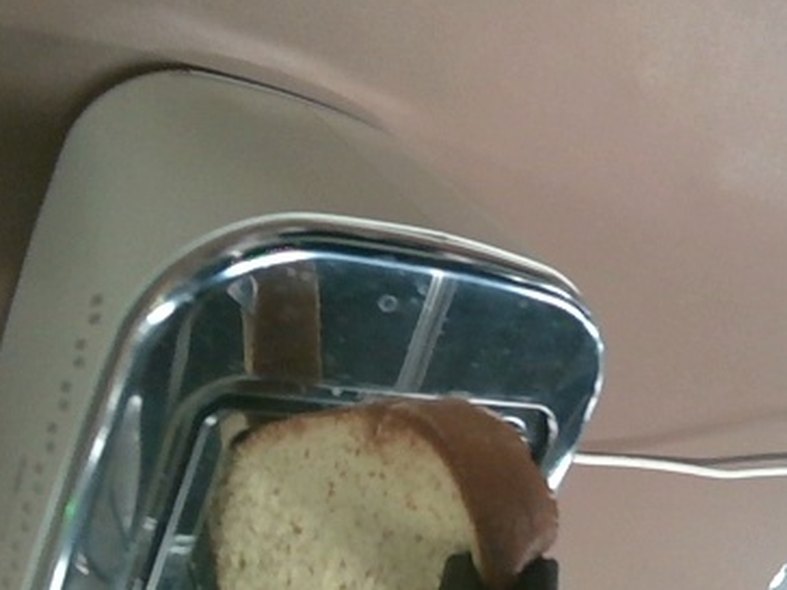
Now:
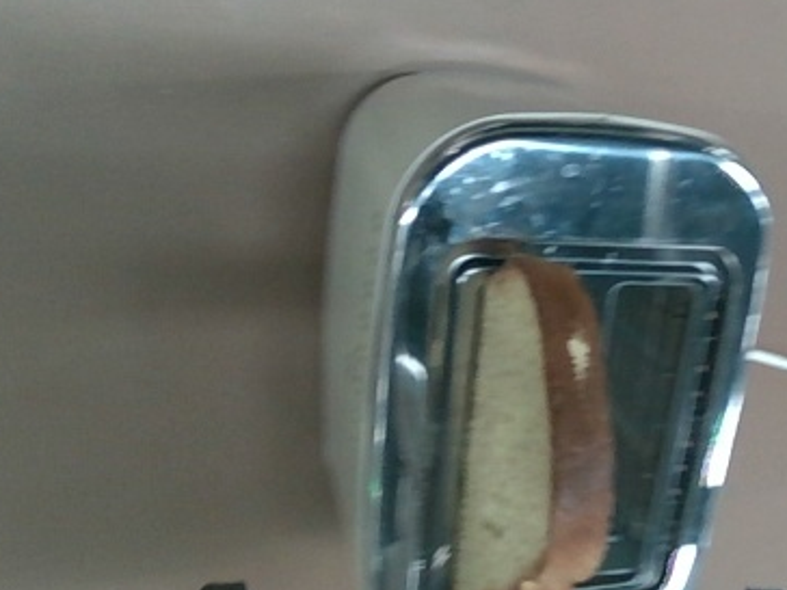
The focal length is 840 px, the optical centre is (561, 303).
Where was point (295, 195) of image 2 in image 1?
out of view
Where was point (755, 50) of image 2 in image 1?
[593, 129]
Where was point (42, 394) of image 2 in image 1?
out of view
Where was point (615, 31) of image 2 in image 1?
[449, 74]
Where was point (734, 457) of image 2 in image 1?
hidden
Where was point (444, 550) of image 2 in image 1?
out of view
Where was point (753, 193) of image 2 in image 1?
[594, 347]
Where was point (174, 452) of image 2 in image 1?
out of view
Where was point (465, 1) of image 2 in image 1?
out of view
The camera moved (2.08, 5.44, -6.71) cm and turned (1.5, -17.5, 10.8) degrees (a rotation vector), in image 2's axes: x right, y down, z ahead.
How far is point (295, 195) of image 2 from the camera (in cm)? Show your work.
In image 1: out of view, so can't triangulate
Depth by eye ≈ 44.2 cm
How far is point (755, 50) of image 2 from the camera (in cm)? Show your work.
In image 1: (593, 129)
Lens distortion: small
Without the rotation = (593, 129) rotated by (-1.5, 17.5, -10.8) degrees = (825, 115)
Disparity in x = 825 − 755 = 70 px
Pixels from centre = 825 − 561 = 264 px
Depth = (focal length × move right − pixels from centre × move ahead) ÷ disparity = (840 × 2.08 − 264 × (-6.71)) ÷ 70 = (1747.2 − (-1771.44)) ÷ 70 = 3518.64 ÷ 70 = 50.3 cm
